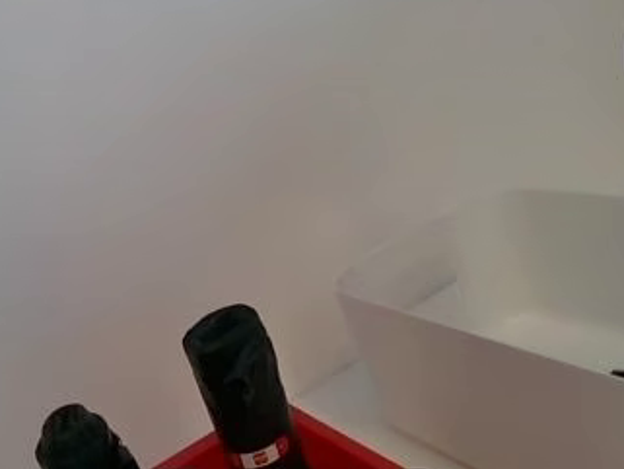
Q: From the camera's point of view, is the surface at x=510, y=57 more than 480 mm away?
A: Yes
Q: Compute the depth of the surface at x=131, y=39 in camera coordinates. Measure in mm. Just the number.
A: 504
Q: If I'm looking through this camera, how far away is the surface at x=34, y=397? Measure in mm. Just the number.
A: 499
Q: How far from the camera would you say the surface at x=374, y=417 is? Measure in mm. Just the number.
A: 584
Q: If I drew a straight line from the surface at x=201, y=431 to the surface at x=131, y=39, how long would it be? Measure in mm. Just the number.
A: 295
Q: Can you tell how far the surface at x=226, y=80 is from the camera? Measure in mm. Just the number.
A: 550
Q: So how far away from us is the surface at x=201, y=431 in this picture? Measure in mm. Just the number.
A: 585
